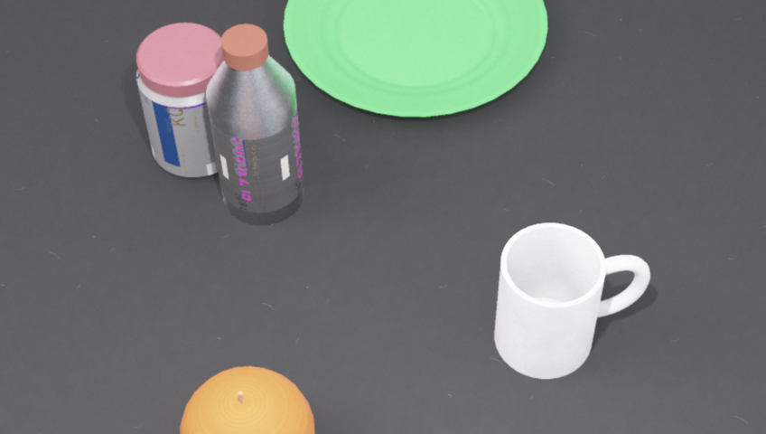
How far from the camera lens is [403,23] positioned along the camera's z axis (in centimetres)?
111.4

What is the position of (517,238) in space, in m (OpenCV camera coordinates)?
(0.086, 0.014, 0.876)

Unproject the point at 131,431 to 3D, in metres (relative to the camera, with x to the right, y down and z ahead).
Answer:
(-0.163, 0.139, 0.887)

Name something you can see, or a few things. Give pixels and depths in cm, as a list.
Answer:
- jar [179,96]: 94.8 cm

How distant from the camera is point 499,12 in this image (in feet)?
3.660

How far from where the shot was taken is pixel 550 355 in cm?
88.6

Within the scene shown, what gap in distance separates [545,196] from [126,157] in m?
0.317

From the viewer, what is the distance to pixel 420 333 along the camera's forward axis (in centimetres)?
93.1

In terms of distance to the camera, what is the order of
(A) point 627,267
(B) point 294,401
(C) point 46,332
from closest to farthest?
(B) point 294,401 → (A) point 627,267 → (C) point 46,332

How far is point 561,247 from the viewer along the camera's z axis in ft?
2.938

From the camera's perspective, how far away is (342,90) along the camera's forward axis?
3.453 ft

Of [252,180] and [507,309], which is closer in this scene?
[507,309]

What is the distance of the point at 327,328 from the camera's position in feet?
3.067

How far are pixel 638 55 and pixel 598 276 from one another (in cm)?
28.6

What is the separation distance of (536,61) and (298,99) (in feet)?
0.617

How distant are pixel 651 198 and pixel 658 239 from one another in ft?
0.123

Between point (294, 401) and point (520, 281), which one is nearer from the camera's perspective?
point (294, 401)

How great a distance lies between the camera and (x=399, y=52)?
43.05 inches
